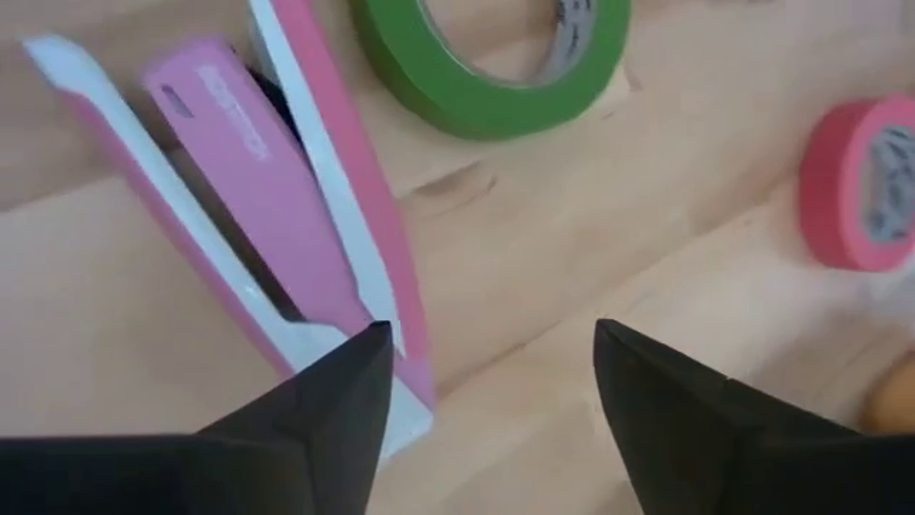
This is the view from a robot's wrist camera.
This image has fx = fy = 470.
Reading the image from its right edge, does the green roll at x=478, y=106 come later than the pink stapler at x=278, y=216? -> no
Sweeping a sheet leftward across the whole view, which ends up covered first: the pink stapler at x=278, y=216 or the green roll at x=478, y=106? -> the green roll
